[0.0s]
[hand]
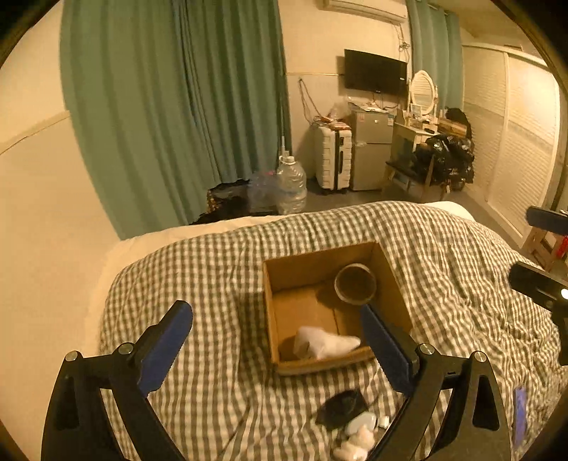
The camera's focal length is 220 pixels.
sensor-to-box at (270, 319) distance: 307mm
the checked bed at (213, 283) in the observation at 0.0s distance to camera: 428mm
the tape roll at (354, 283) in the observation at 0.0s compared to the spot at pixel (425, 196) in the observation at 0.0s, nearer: the tape roll at (354, 283) in the observation at 0.0s
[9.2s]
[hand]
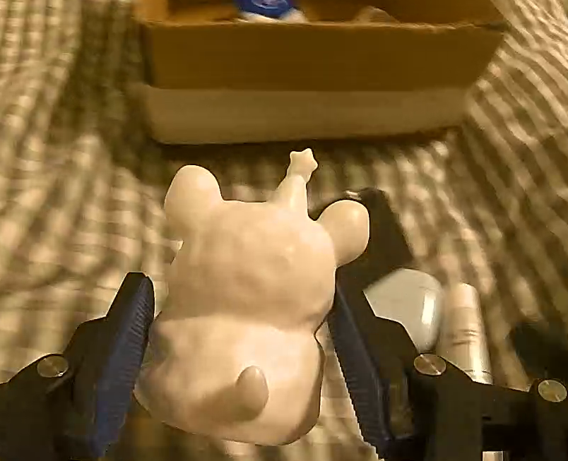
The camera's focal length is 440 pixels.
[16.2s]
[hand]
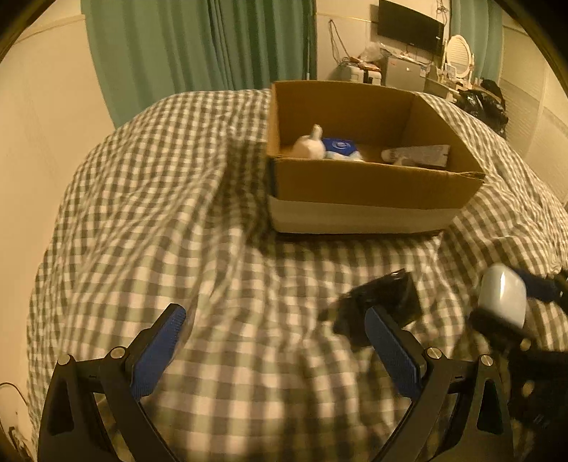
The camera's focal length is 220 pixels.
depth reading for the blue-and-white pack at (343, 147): 281mm
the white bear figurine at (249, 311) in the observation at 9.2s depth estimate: 94mm
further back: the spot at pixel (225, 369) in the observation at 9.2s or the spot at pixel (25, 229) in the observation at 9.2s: the spot at pixel (25, 229) in the observation at 9.2s
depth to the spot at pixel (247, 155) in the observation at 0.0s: 2138mm
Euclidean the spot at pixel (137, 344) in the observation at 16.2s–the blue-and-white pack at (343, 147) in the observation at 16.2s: 303mm
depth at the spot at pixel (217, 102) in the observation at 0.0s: 1733mm
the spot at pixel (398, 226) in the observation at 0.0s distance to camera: 459mm
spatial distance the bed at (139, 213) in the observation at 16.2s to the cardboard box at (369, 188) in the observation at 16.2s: 224mm
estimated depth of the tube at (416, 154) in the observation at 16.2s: 237mm
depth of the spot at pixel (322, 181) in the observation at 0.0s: 1907mm
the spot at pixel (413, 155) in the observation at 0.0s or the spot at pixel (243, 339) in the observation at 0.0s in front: the spot at pixel (243, 339) in the observation at 0.0s
